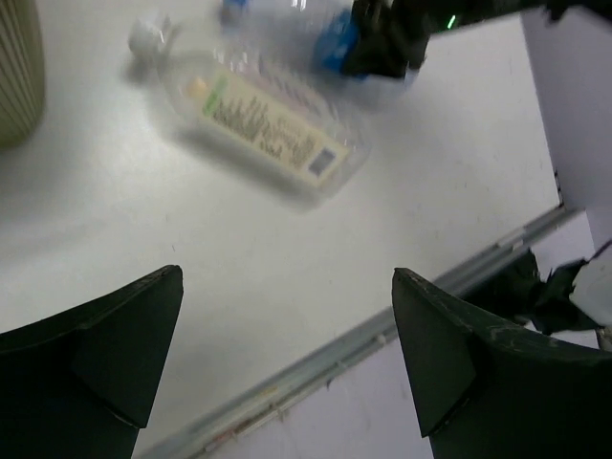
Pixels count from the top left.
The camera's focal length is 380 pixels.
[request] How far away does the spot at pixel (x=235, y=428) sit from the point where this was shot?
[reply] Approx. 0.395 m.
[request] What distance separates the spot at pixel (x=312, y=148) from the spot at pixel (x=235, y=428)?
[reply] Approx. 0.300 m.
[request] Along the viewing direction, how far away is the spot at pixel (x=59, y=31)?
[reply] Approx. 0.325 m.
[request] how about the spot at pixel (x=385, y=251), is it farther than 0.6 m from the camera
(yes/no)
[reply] No.
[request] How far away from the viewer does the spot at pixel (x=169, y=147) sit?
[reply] Approx. 0.367 m.
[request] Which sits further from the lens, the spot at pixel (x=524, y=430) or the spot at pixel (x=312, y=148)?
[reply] The spot at pixel (x=312, y=148).
